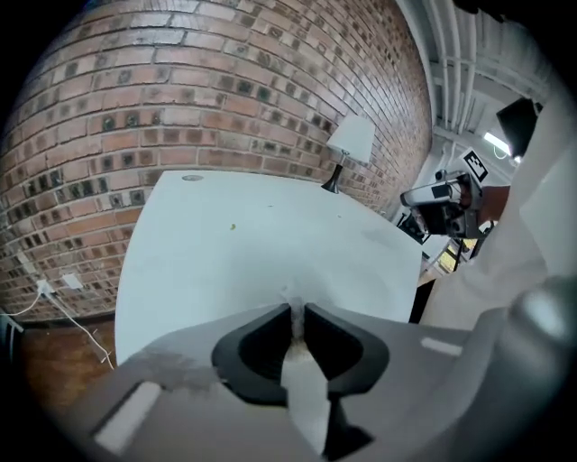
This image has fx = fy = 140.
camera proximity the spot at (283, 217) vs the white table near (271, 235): the white table near (271, 235)
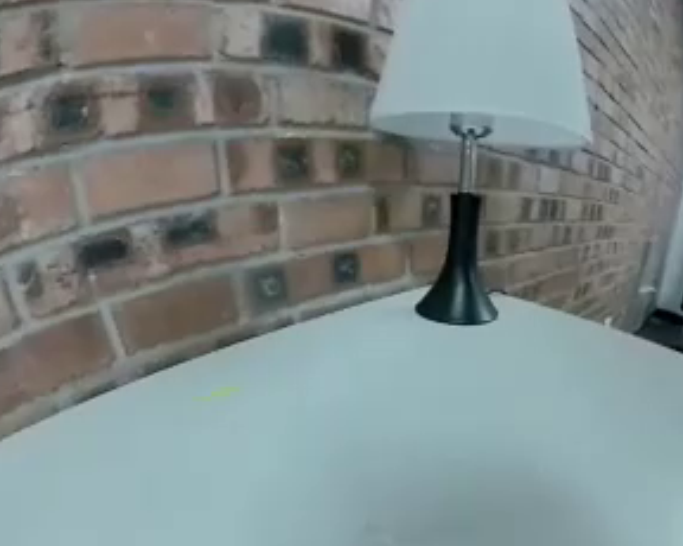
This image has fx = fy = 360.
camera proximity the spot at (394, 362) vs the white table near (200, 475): the white table near (200, 475)
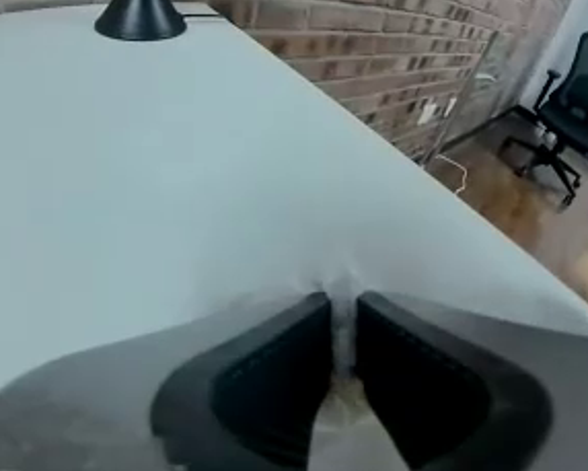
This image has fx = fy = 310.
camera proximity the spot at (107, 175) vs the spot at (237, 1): the spot at (107, 175)
